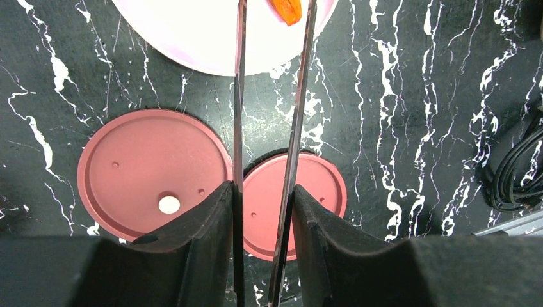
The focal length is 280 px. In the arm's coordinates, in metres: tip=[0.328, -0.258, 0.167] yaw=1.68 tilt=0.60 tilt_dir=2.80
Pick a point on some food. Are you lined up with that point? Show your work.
Food: at (289, 13)
Where the gripper would land, going straight down: (222, 126)
Gap right in the image: about 0.061 m
Gap up in the image: about 0.105 m
Image right, in the arm's axes = (cos(yaw), sin(yaw)) = (cos(1.68), sin(1.68)) = (-0.109, 0.994)
Image up, in the arm's axes = (-sin(yaw), cos(yaw)) = (-0.994, -0.109)
Move = gap right * image right + gap up * image up = 0.061 * (-0.109, 0.994) + 0.105 * (-0.994, -0.109) = (-0.111, 0.049) m
Goal = tip + move = (0.328, -0.258) + (-0.111, 0.049) = (0.217, -0.209) m
Distance to move = sqrt((-0.111)^2 + 0.049^2) = 0.121 m
Lined up (within 0.02 m)? 0.121 >= 0.02, so no
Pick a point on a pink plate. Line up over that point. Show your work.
Pink plate: at (187, 27)
Where the gripper would land, going straight down: (222, 126)
Gap right in the image: about -0.027 m
Gap up in the image: about 0.093 m
Image right, in the arm's axes = (cos(yaw), sin(yaw)) = (cos(1.68), sin(1.68)) = (-0.109, 0.994)
Image up, in the arm's axes = (-sin(yaw), cos(yaw)) = (-0.994, -0.109)
Move = gap right * image right + gap up * image up = -0.027 * (-0.109, 0.994) + 0.093 * (-0.994, -0.109) = (-0.089, -0.037) m
Goal = tip + move = (0.328, -0.258) + (-0.089, -0.037) = (0.239, -0.295) m
Distance to move = sqrt((-0.089)^2 + (-0.037)^2) = 0.096 m
Lined up before the move (within 0.02 m)? 0.096 >= 0.02, so no
